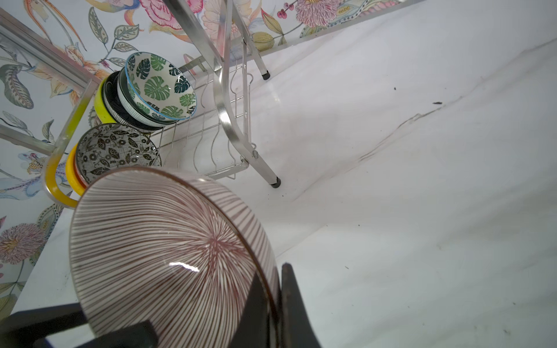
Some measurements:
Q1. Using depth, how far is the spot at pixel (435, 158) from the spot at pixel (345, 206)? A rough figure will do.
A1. 115 millimeters

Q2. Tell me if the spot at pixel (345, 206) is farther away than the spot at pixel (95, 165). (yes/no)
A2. no

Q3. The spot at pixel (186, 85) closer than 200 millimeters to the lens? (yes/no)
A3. no

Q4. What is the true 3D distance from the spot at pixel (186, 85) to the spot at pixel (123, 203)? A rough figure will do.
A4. 340 millimeters

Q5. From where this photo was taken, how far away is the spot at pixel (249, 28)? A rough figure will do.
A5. 451 millimeters

